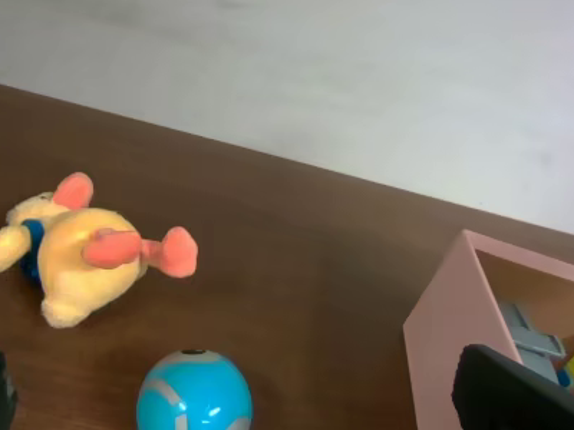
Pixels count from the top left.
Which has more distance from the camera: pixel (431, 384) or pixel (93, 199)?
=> pixel (93, 199)
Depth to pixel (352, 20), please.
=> 54.4 cm
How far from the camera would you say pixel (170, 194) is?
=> 46.2 cm
